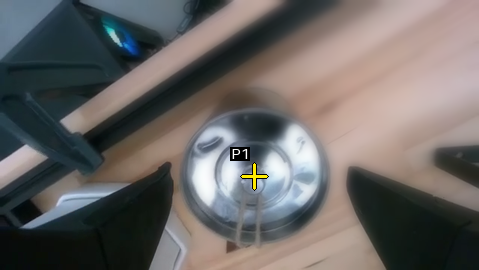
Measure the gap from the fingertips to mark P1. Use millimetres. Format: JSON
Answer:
{"estimate_mm": 7}
